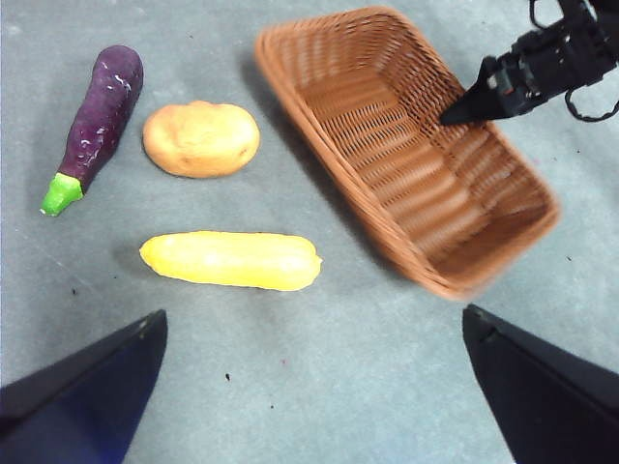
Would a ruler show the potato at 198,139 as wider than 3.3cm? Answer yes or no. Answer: yes
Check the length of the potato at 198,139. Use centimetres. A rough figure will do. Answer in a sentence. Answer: I'd guess 9cm.
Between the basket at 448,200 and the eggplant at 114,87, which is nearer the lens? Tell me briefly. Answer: Should be the eggplant.
